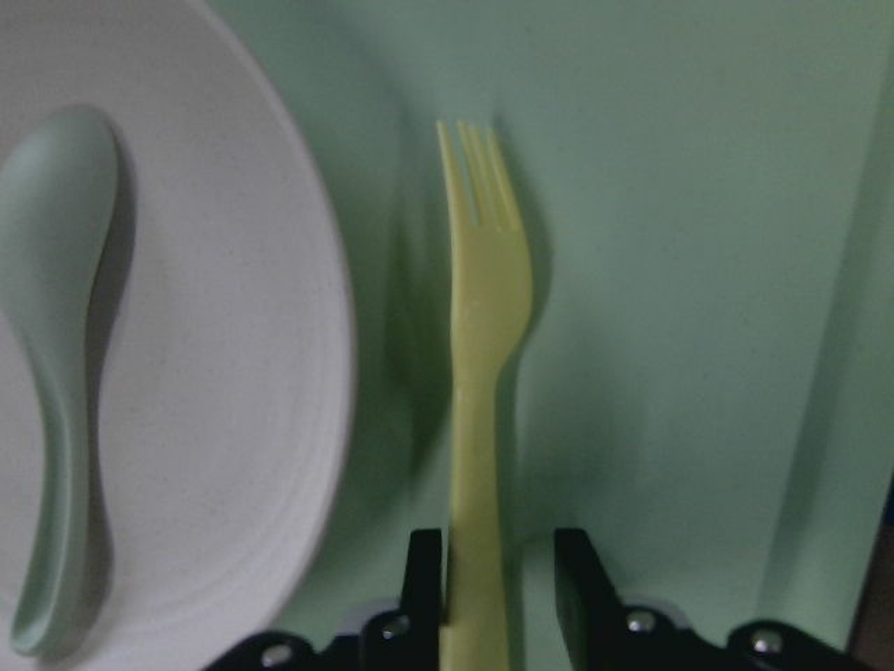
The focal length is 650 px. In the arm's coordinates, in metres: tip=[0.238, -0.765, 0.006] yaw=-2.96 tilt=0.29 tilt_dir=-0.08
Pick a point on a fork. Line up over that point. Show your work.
Fork: pixel (489, 243)
Going straight down, the gripper lands at: (498, 570)
Error right in the image ≈ 0.001 m
Error up in the image ≈ 0.080 m
Image right, in the arm's axes = (cos(yaw), sin(yaw)) = (cos(-2.96), sin(-2.96)) = (-0.984, -0.181)
Image up, in the arm's axes = (-sin(yaw), cos(yaw)) = (0.181, -0.984)
Move = error right · image right + error up · image up = 0.001 · (-0.984, -0.181) + 0.080 · (0.181, -0.984) = (0.013, -0.079) m
Target = tip + move = (0.238, -0.765) + (0.013, -0.079) = (0.251, -0.844) m
Length of the move = √(0.013² + (-0.079)²) = 0.080 m
Already lined up (within 0.02 m)? 0.080 ≥ 0.02, so no
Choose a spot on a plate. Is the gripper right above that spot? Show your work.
Plate: pixel (221, 320)
Going straight down, the gripper lands at: (498, 570)
Error right in the image ≈ -0.069 m
Error up in the image ≈ 0.063 m
Image right, in the arm's axes = (cos(yaw), sin(yaw)) = (cos(-2.96), sin(-2.96)) = (-0.984, -0.181)
Image up, in the arm's axes = (-sin(yaw), cos(yaw)) = (0.181, -0.984)
Move = error right · image right + error up · image up = -0.069 · (-0.984, -0.181) + 0.063 · (0.181, -0.984) = (0.079, -0.050) m
Target = tip + move = (0.238, -0.765) + (0.079, -0.050) = (0.317, -0.815) m
Length of the move = √(0.079² + (-0.050)²) = 0.093 m
Lined up (within 0.02 m)? 0.093 ≥ 0.02, so no
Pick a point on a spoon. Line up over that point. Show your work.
Spoon: pixel (60, 174)
Going straight down, the gripper lands at: (498, 570)
Error right in the image ≈ -0.103 m
Error up in the image ≈ 0.101 m
Image right, in the arm's axes = (cos(yaw), sin(yaw)) = (cos(-2.96), sin(-2.96)) = (-0.984, -0.181)
Image up, in the arm's axes = (-sin(yaw), cos(yaw)) = (0.181, -0.984)
Move = error right · image right + error up · image up = -0.103 · (-0.984, -0.181) + 0.101 · (0.181, -0.984) = (0.120, -0.081) m
Target = tip + move = (0.238, -0.765) + (0.120, -0.081) = (0.358, -0.846) m
Length of the move = √(0.120² + (-0.081)²) = 0.145 m
Already lined up (within 0.02 m)? 0.145 ≥ 0.02, so no
